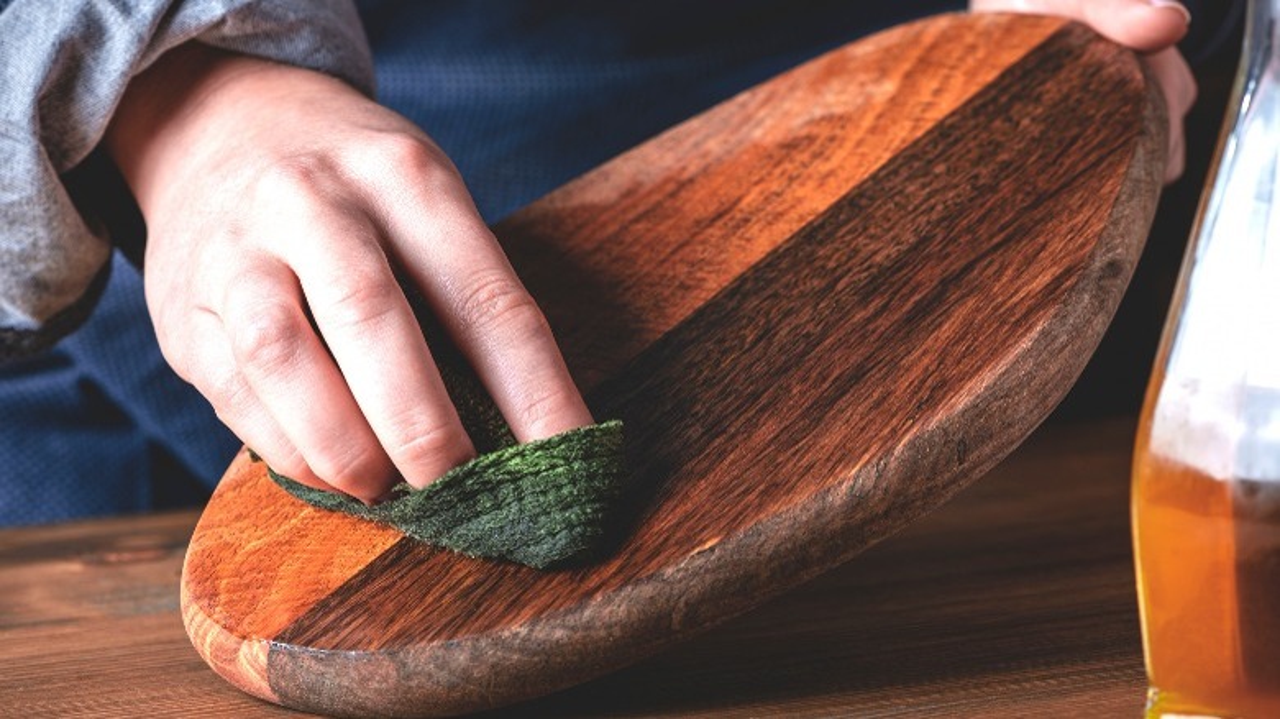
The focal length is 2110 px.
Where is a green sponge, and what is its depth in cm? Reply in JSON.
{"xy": [501, 480], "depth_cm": 63.5}
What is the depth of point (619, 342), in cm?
73.0
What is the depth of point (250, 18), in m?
0.78
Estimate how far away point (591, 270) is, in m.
0.78
